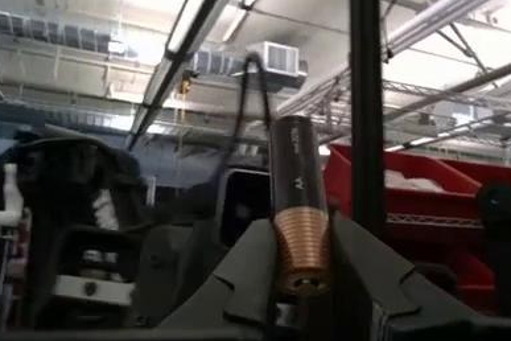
the black-and-copper cylindrical battery measured width:
0.012 metres
